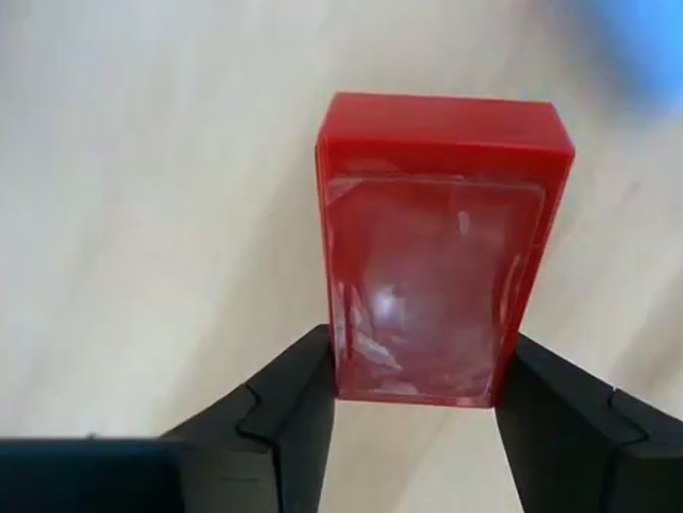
grip width for the small red rectangular plastic block: 3.4 centimeters
